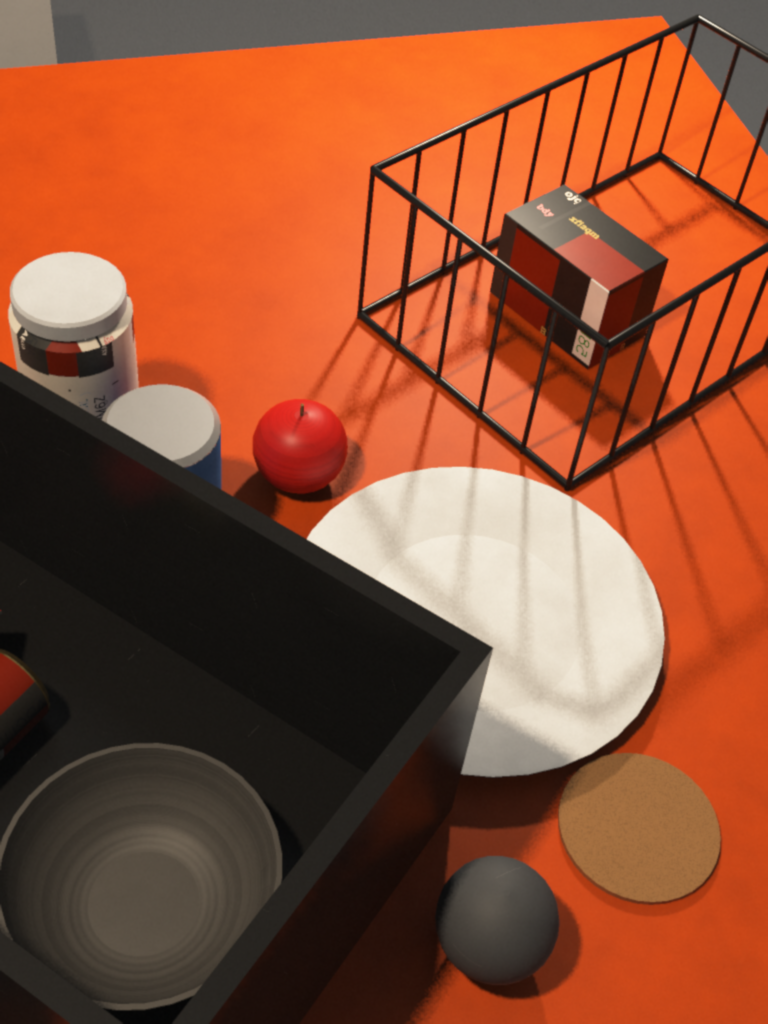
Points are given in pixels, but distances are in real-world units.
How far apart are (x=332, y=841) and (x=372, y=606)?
0.444 ft

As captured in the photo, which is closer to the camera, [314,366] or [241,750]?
[241,750]

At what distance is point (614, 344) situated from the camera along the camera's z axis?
2.859ft

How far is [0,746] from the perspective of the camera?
77.0 centimetres

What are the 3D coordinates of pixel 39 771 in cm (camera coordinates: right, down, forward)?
(-20.3, 15.3, 79.7)

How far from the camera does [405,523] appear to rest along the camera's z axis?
0.935 meters

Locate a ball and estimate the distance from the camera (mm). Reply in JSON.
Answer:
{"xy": [497, 920], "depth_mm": 698}

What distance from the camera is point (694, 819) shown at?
2.663 feet

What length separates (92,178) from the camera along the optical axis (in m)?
1.167

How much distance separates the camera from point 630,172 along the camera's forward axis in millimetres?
1231

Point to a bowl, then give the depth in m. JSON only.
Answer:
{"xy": [137, 872], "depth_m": 0.757}

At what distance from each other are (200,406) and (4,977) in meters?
0.393

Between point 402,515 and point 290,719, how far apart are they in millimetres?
181

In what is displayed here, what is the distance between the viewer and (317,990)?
2.351 ft

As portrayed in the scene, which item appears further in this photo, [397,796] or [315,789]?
[315,789]

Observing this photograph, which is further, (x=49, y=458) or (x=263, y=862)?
(x=49, y=458)

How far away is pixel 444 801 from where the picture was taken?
2.532ft

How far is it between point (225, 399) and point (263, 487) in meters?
0.091

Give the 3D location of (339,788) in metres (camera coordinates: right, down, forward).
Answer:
(-0.026, 0.165, 0.806)
